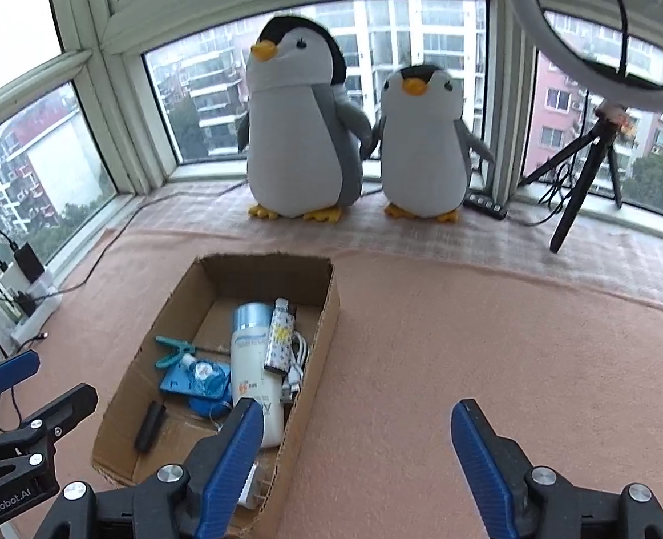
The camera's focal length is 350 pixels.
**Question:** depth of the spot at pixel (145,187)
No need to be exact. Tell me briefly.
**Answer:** From the lens, the spot at pixel (145,187) is about 71 centimetres away.

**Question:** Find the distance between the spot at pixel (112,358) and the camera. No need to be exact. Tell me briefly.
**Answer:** Measured from the camera, the spot at pixel (112,358) is 38 centimetres away.

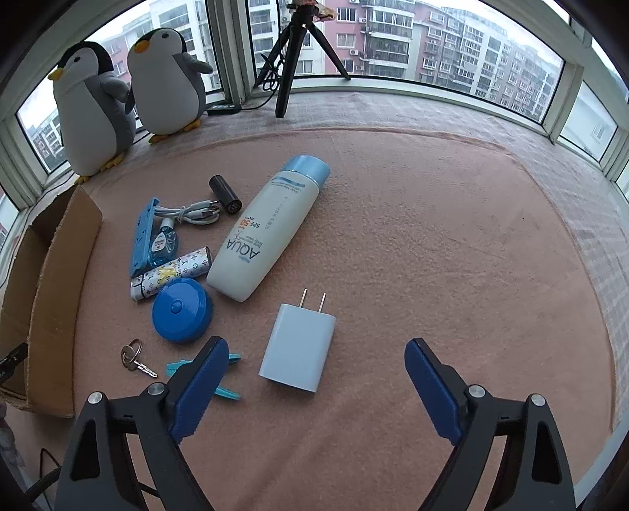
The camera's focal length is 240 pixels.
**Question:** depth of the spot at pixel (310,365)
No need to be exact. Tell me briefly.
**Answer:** From the lens, the spot at pixel (310,365) is about 13 centimetres away.

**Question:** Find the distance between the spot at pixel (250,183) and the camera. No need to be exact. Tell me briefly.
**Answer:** Measured from the camera, the spot at pixel (250,183) is 23 centimetres away.

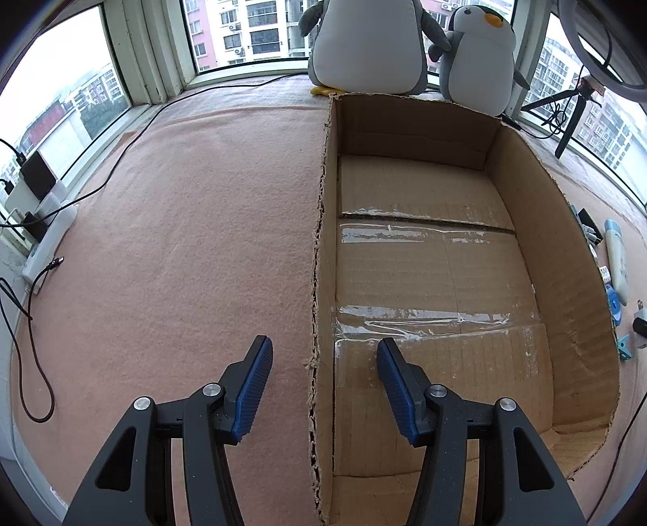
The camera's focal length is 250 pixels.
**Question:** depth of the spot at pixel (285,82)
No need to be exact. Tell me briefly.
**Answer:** From the lens, the spot at pixel (285,82) is about 34 centimetres away.

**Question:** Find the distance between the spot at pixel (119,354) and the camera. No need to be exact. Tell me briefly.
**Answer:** Measured from the camera, the spot at pixel (119,354) is 13 centimetres away.

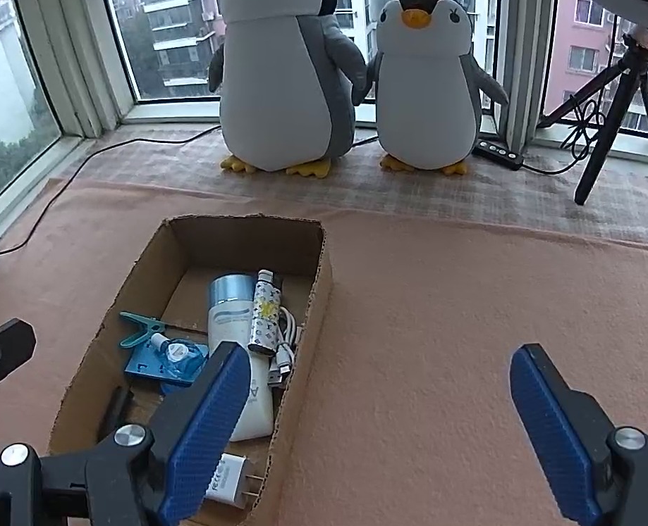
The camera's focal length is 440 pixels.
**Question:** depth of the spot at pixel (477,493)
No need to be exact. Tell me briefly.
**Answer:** From the lens, the spot at pixel (477,493) is about 26 centimetres away.

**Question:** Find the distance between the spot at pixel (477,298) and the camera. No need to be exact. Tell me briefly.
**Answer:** Measured from the camera, the spot at pixel (477,298) is 37 centimetres away.

